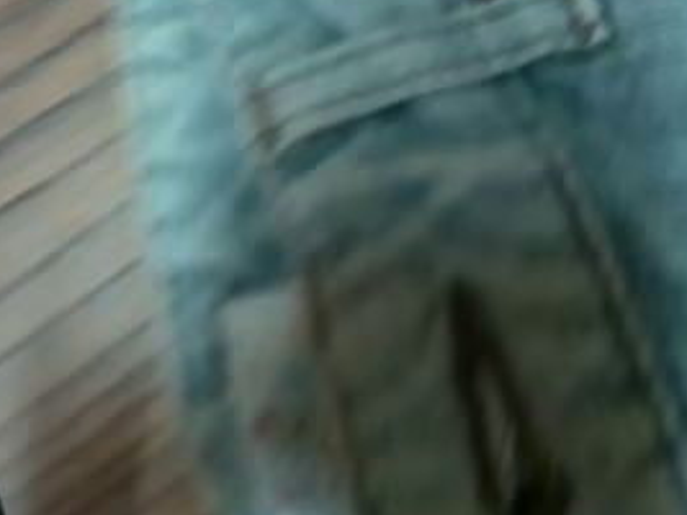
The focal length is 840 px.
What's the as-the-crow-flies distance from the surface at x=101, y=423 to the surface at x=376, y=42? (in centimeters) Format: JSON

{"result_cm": 8.8}

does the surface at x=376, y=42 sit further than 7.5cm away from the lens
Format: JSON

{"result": true}

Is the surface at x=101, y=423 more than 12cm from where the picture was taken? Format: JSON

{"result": true}

